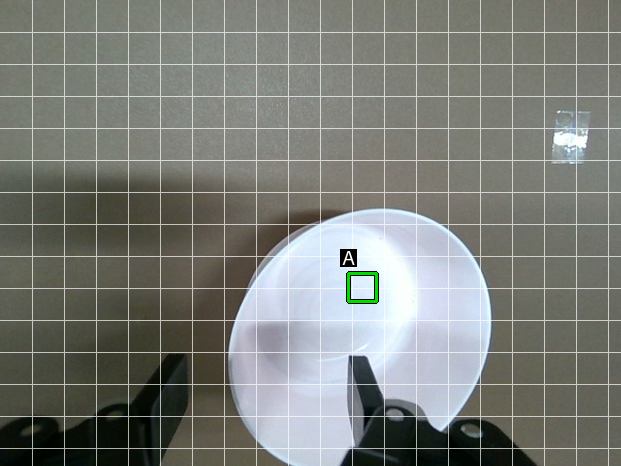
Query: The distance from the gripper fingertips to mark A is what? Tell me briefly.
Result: The gap is 3.0 inches.
